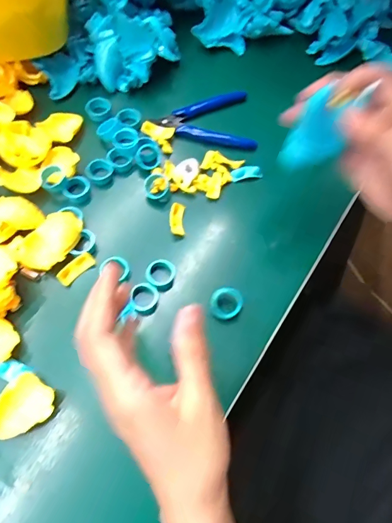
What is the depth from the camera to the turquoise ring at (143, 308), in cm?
32.9
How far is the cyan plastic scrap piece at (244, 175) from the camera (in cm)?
39.4
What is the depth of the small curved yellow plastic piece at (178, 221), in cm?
36.2
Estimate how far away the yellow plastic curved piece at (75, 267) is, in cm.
33.3
